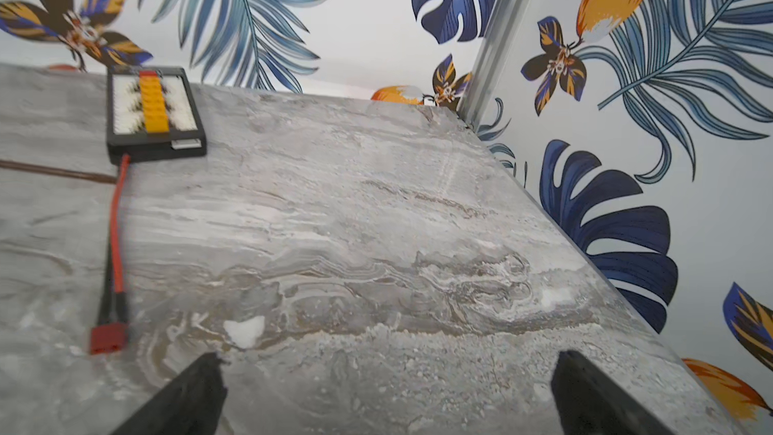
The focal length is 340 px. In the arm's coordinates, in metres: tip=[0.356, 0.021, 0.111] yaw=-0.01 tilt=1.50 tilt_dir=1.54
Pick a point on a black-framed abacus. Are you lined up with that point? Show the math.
Black-framed abacus: at (154, 110)
Spot straight below the gripper: below the image
Gap right in the image: about -0.207 m
Gap up in the image: about 0.237 m
Image right, in the arm's axes = (cos(yaw), sin(yaw)) = (cos(-0.01), sin(-0.01)) = (1.000, -0.010)
Image up, in the arm's axes = (-sin(yaw), cos(yaw)) = (0.010, 1.000)
Move = gap right * image right + gap up * image up = -0.207 * (1.000, -0.010) + 0.237 * (0.010, 1.000) = (-0.205, 0.239) m
Goal = tip + move = (0.356, 0.021) + (-0.205, 0.239) = (0.151, 0.260) m
Distance to move = sqrt((-0.205)^2 + 0.239^2) = 0.315 m
Lined up (within 0.02 m)? 0.315 >= 0.02, so no
